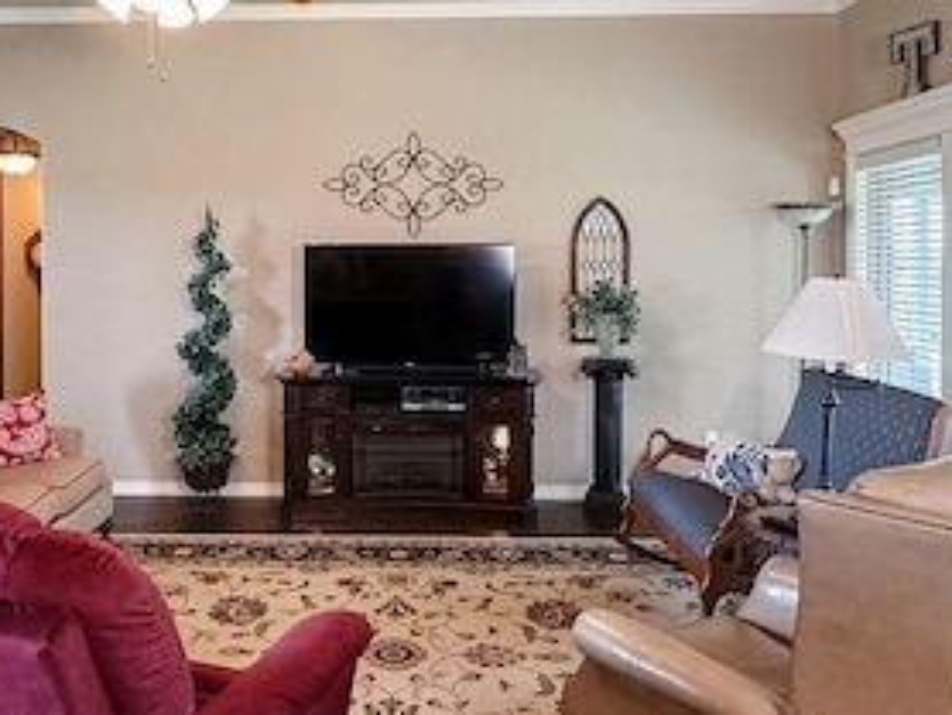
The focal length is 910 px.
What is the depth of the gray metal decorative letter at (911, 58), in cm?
457.6
